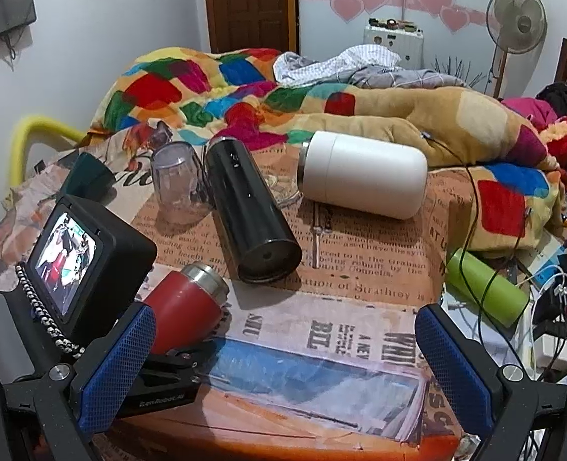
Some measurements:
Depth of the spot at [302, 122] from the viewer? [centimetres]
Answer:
70.5 centimetres
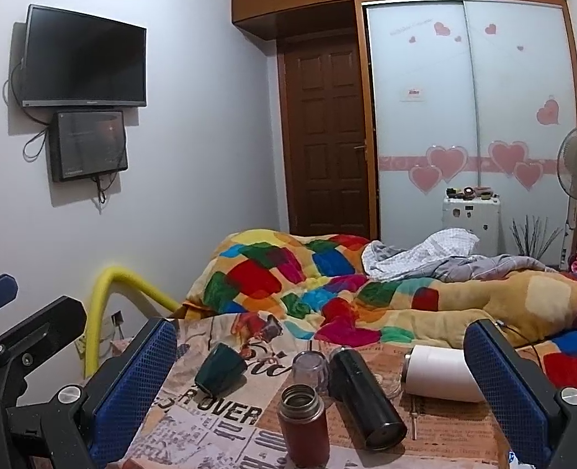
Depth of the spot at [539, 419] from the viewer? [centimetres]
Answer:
5.9 centimetres
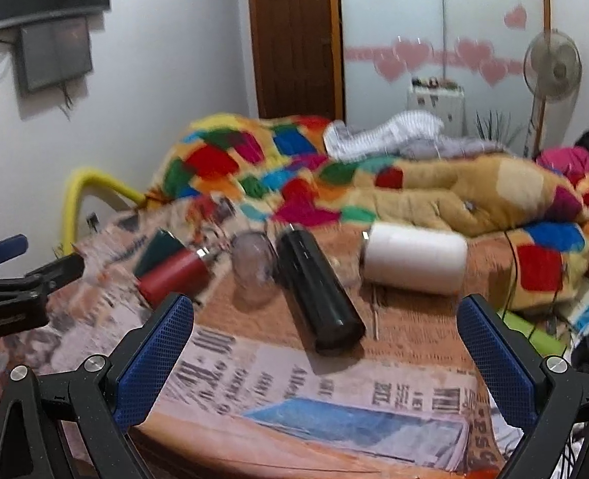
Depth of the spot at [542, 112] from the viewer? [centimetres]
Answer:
150.0 centimetres
